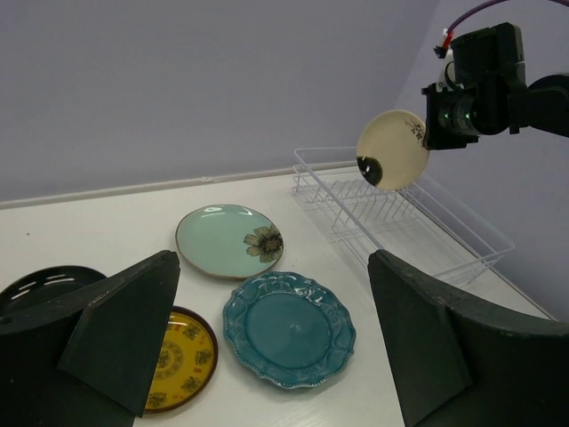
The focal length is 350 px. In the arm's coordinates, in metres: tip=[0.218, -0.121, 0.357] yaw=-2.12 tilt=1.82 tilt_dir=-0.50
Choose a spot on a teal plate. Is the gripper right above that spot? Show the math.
Teal plate: at (289, 329)
Where the gripper would land: below the picture
Offset right in the picture ≈ 0.087 m
Offset up in the picture ≈ 0.216 m
Picture right, in the arm's axes = (cos(yaw), sin(yaw)) = (cos(-2.12), sin(-2.12)) = (-0.522, -0.853)
Picture up, in the arm's axes = (-sin(yaw), cos(yaw)) = (0.853, -0.522)
Move = offset right × picture right + offset up × picture up = 0.087 × (-0.522, -0.853) + 0.216 × (0.853, -0.522) = (0.139, -0.187) m
New position = tip + move = (0.218, -0.121) + (0.139, -0.187) = (0.357, -0.308) m
Distance to move = √(0.139² + (-0.187)²) = 0.233 m
Lined up (within 0.02 m)? 0.233 ≥ 0.02, so no
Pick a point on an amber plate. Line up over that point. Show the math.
Amber plate: at (187, 364)
Where the gripper would land: below the picture
Offset right in the picture ≈ -0.052 m
Offset up in the picture ≈ 0.143 m
Picture right, in the arm's axes = (cos(yaw), sin(yaw)) = (cos(-2.12), sin(-2.12)) = (-0.522, -0.853)
Picture up, in the arm's axes = (-sin(yaw), cos(yaw)) = (0.853, -0.522)
Move = offset right × picture right + offset up × picture up = -0.052 × (-0.522, -0.853) + 0.143 × (0.853, -0.522) = (0.149, -0.030) m
New position = tip + move = (0.218, -0.121) + (0.149, -0.030) = (0.367, -0.151) m
Distance to move = √(0.149² + (-0.030)²) = 0.152 m
Lined up already (within 0.02 m)? 0.152 ≥ 0.02, so no
